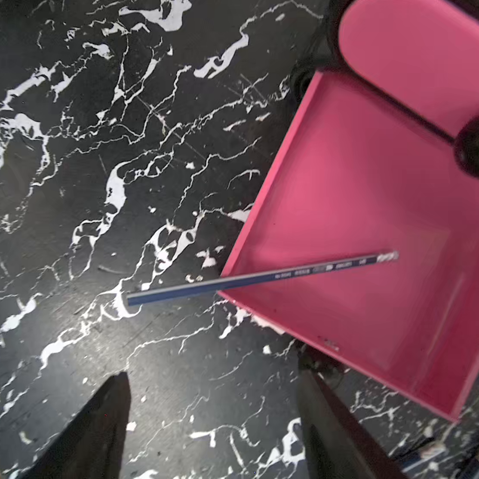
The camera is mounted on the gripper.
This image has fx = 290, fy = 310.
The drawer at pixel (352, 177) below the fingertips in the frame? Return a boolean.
False
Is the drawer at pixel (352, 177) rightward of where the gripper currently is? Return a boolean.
True
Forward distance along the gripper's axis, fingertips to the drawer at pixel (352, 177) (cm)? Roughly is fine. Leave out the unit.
14
